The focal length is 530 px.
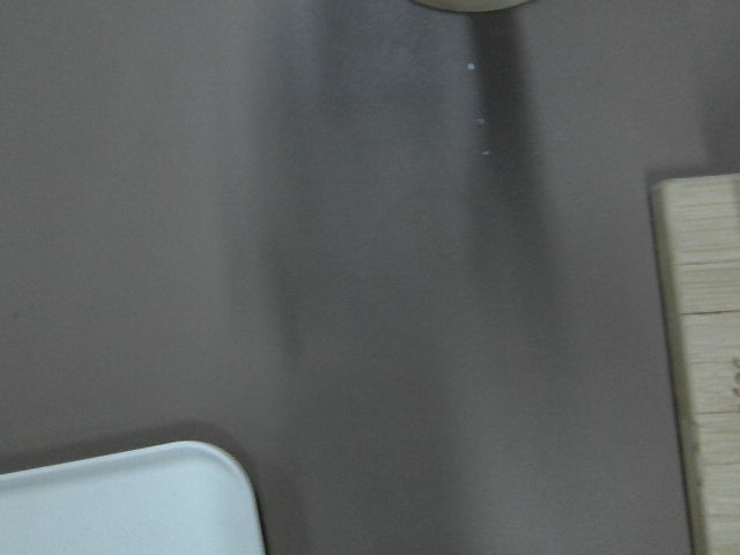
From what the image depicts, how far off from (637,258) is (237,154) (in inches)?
8.36

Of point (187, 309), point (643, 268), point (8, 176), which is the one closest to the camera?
point (643, 268)

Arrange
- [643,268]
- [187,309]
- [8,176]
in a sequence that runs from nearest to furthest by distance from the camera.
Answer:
[643,268] → [187,309] → [8,176]

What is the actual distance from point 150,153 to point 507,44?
0.201 meters

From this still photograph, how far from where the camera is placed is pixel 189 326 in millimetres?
284

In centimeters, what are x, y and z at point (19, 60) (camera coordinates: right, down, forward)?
(-20.7, -12.6, 31.2)

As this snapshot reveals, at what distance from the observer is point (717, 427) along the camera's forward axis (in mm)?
241

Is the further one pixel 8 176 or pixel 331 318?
pixel 8 176

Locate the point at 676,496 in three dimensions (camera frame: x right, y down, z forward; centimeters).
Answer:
(14.2, 10.3, 24.8)

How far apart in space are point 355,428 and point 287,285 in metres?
0.081

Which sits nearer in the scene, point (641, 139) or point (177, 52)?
point (641, 139)

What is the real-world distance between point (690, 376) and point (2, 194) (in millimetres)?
373

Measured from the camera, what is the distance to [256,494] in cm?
27.0

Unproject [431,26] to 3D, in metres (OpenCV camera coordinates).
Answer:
(0.032, -0.133, 0.285)

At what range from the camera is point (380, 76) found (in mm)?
285

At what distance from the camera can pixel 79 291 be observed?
29.3 cm

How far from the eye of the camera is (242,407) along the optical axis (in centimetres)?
27.6

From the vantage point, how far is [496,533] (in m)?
0.255

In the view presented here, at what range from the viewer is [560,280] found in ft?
0.867

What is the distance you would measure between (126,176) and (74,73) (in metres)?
0.072

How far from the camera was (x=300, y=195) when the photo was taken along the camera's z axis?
0.283 meters

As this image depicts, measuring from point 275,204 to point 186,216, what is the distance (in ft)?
0.163

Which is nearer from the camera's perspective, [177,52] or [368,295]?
[368,295]
